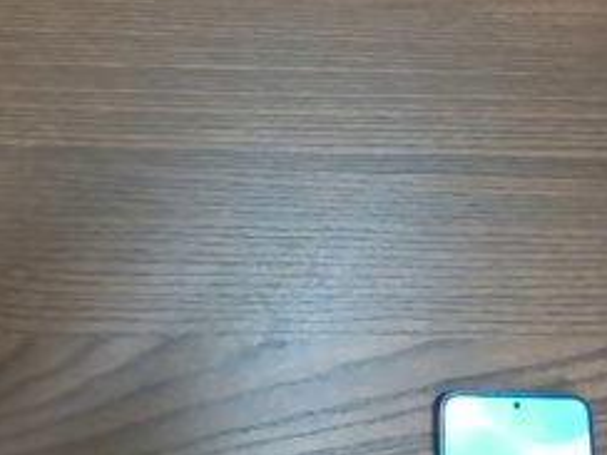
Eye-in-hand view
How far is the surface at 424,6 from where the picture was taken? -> About 434 mm
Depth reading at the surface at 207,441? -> About 376 mm
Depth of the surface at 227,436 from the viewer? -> About 378 mm
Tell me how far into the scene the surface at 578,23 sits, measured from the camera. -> About 449 mm
